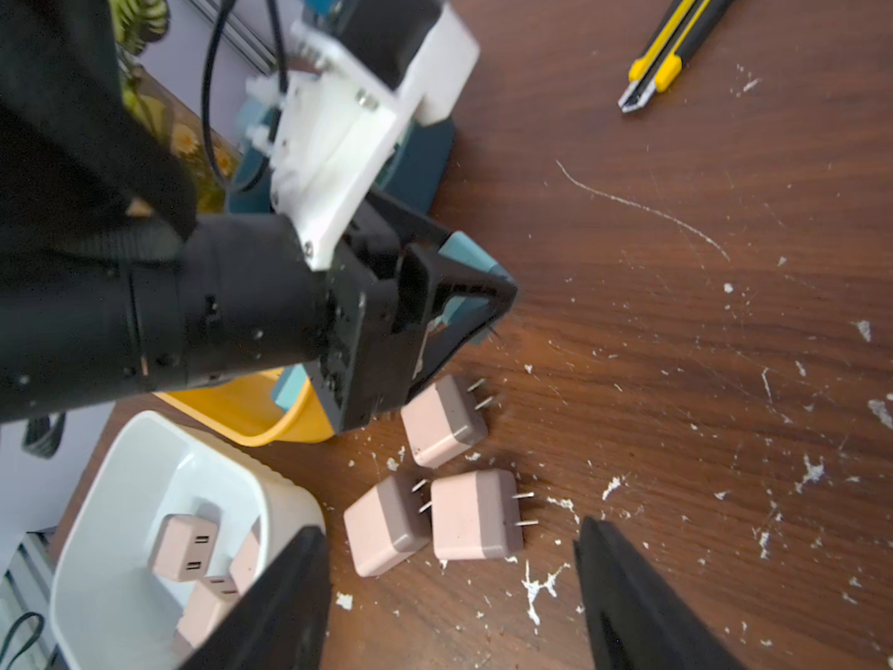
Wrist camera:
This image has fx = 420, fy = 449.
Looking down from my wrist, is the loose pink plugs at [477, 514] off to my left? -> no
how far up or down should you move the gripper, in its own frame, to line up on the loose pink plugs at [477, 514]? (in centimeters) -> 11.3 centimeters down
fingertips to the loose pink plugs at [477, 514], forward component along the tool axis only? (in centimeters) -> 10.1 centimeters
